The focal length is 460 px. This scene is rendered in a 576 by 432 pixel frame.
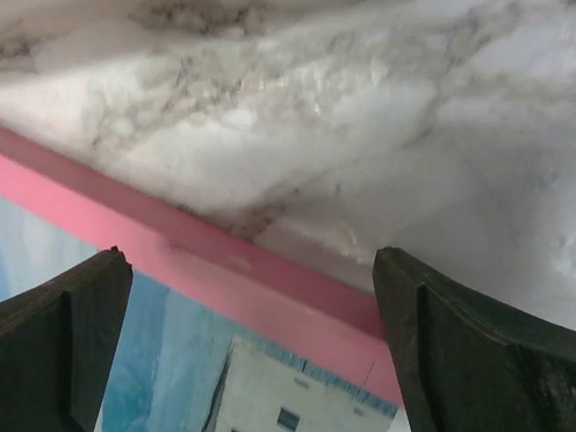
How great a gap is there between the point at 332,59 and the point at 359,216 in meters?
0.052

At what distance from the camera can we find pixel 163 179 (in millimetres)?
181

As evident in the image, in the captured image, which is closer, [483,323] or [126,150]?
[483,323]

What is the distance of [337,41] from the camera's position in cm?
13.8

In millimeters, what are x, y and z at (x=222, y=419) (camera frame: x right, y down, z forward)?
(-29, 90, 203)

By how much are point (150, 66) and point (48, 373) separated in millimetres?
114

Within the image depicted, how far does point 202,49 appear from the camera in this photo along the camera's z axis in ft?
0.513

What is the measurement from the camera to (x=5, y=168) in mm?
186

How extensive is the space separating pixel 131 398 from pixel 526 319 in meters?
0.192

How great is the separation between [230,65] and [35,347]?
0.348ft

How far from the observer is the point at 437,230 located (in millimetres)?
146

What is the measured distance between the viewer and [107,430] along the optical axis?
23.9 centimetres

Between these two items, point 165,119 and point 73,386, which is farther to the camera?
point 165,119

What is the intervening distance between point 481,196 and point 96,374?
12.0 cm

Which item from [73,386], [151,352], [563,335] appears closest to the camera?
[563,335]

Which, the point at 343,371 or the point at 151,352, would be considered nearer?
the point at 343,371

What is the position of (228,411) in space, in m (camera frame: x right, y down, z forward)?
(-0.026, 0.085, 0.200)

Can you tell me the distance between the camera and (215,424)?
205 mm

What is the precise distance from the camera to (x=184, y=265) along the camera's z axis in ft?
0.541

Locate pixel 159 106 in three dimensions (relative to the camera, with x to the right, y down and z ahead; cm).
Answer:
(-4.9, -4.2, 17.0)

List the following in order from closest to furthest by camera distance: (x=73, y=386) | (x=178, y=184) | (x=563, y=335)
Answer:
(x=563, y=335) → (x=73, y=386) → (x=178, y=184)

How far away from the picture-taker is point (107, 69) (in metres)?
0.174

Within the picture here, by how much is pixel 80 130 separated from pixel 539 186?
17.3cm
